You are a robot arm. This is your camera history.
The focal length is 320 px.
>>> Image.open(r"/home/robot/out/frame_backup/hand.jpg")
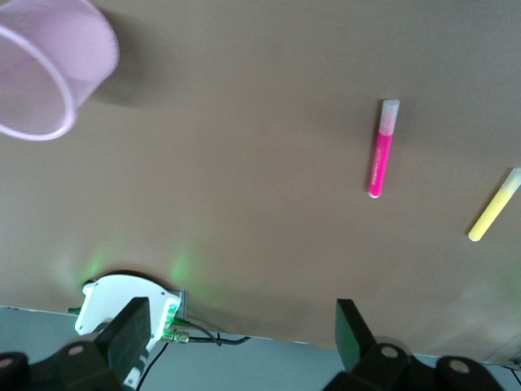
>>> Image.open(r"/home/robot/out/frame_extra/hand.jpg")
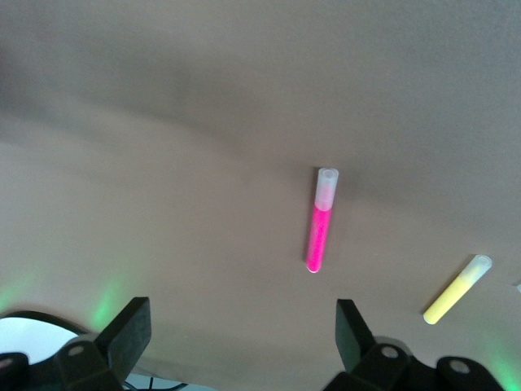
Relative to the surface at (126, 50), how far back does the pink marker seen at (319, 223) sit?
8.5 centimeters
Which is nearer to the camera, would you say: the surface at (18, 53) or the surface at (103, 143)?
the surface at (18, 53)
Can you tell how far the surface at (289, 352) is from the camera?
49.7 centimeters
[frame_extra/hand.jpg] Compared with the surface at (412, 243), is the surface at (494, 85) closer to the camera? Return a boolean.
true
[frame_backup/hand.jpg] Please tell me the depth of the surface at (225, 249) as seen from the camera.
50.3 centimeters
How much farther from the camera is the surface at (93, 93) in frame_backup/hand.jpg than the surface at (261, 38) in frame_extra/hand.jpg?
13.8 centimeters
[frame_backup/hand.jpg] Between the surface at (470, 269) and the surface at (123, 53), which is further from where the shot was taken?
the surface at (470, 269)
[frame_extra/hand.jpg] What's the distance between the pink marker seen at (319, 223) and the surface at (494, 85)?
15.6 centimeters
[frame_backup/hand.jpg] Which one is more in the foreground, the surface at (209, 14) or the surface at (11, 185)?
the surface at (209, 14)
